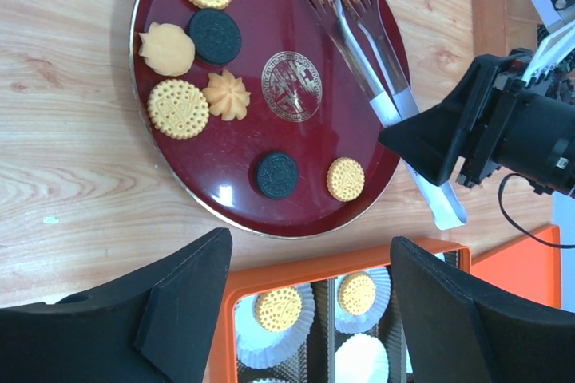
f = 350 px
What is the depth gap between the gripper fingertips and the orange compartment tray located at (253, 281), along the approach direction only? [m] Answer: about 0.051 metres
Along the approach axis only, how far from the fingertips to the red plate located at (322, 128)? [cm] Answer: about 21.2 centimetres
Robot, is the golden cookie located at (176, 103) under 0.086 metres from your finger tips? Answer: no
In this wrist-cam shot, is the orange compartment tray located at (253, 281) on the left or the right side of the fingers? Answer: left
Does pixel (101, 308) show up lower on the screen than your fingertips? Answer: yes
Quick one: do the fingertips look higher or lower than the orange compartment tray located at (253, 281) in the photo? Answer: higher
